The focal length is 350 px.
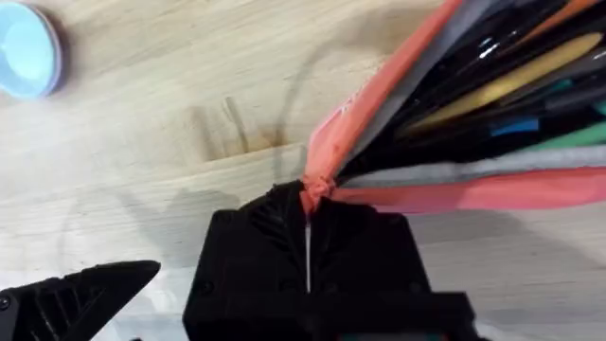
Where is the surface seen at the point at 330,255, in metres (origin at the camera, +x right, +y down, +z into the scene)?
(0.009, 0.033, 0.127)

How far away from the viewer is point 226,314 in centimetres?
9.6

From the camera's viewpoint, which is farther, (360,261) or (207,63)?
(207,63)

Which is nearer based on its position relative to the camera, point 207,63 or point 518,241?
point 518,241

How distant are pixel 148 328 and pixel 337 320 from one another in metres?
0.331

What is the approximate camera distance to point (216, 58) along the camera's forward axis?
10.34 inches

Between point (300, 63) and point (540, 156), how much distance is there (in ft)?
0.519

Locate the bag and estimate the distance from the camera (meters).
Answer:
[492, 193], 0.198 meters

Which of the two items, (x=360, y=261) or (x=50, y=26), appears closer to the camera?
(x=360, y=261)

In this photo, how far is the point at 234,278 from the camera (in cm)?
11.4

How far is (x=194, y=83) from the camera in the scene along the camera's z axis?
273mm

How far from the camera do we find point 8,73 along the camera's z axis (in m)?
0.310

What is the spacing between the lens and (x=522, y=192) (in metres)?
0.195

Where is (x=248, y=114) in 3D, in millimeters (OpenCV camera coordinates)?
(-45, -40, 266)

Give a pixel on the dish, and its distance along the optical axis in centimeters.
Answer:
(26,49), 29.9 centimeters

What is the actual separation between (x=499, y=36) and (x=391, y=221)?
0.459 feet

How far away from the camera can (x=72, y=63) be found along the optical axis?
302 millimetres

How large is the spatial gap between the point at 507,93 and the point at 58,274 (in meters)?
0.448

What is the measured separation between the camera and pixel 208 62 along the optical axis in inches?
10.44
